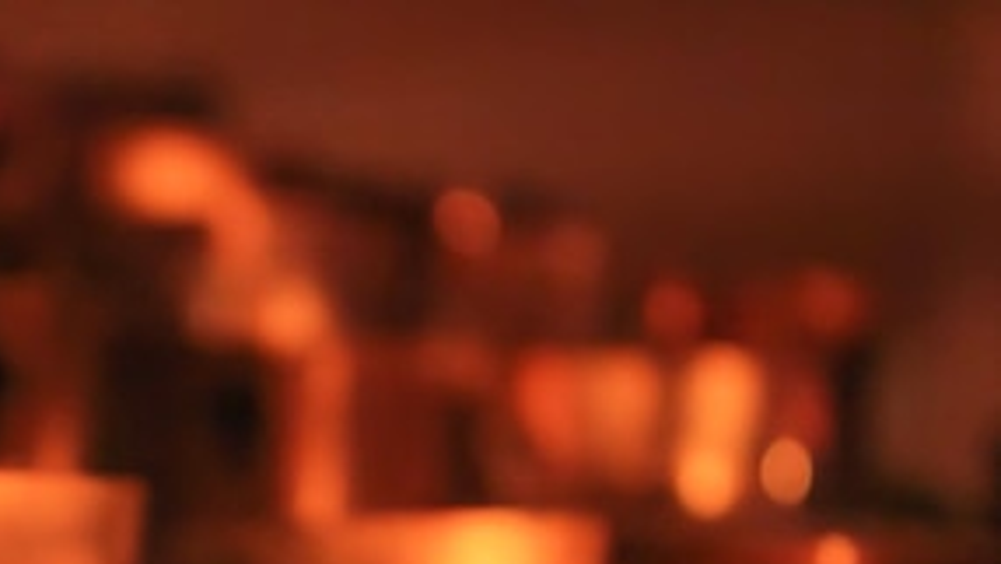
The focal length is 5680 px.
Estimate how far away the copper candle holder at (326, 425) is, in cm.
74.0
